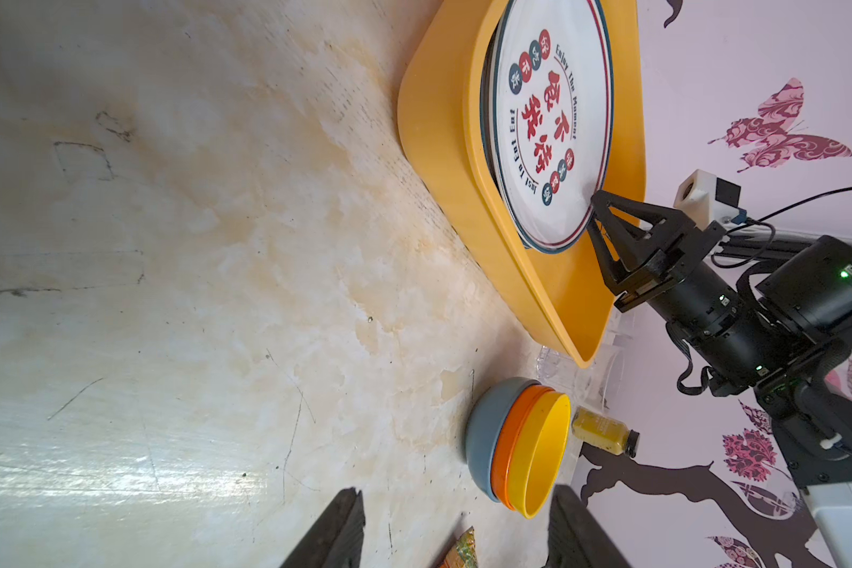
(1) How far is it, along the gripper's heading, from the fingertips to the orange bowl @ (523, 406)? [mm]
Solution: 189 mm.
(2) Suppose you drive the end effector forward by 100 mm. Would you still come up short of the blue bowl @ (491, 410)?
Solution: Yes.
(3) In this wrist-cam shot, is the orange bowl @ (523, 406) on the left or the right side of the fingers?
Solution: Right.
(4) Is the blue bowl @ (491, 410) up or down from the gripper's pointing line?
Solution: Down.
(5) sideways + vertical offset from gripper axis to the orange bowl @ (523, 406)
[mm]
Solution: 69 mm to the right, then 133 mm down.
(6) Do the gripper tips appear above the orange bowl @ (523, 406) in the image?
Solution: No.
